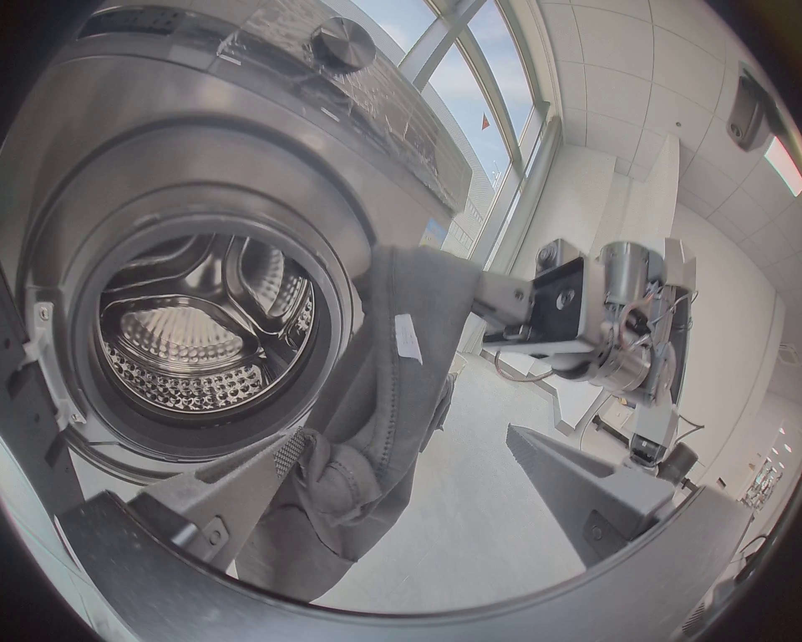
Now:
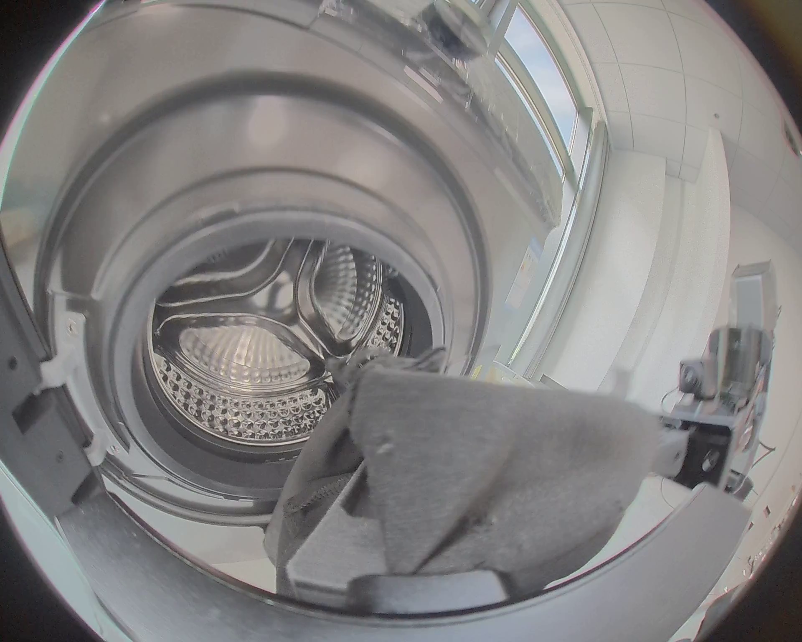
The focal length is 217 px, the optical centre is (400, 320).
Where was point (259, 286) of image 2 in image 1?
[190, 267]
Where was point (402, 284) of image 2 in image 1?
[297, 264]
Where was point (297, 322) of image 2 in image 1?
[228, 301]
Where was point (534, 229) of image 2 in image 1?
[433, 214]
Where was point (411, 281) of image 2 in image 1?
[301, 262]
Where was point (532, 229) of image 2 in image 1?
[431, 214]
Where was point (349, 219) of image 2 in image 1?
[244, 217]
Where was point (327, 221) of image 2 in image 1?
[227, 220]
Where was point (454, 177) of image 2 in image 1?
[337, 175]
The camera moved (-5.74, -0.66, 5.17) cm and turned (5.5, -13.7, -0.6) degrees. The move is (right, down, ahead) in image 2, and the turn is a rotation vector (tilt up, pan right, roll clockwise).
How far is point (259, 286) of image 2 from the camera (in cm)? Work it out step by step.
Match in image 1: (190, 267)
Lens distortion: too large to triangulate
Depth ≈ 36.0 cm
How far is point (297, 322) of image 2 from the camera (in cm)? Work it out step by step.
Match in image 1: (228, 301)
Lens distortion: too large to triangulate
Depth ≈ 43.6 cm
